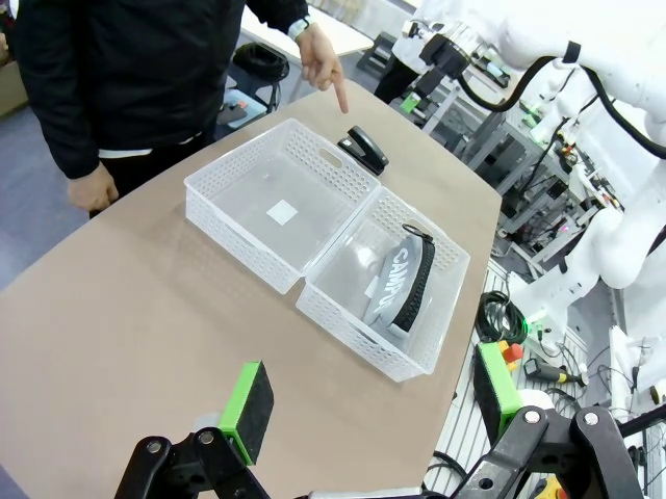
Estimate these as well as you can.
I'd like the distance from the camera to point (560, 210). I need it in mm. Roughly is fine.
2487 millimetres.
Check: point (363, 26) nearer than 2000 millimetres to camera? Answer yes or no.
No.
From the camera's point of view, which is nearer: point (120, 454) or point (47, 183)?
Point (120, 454).
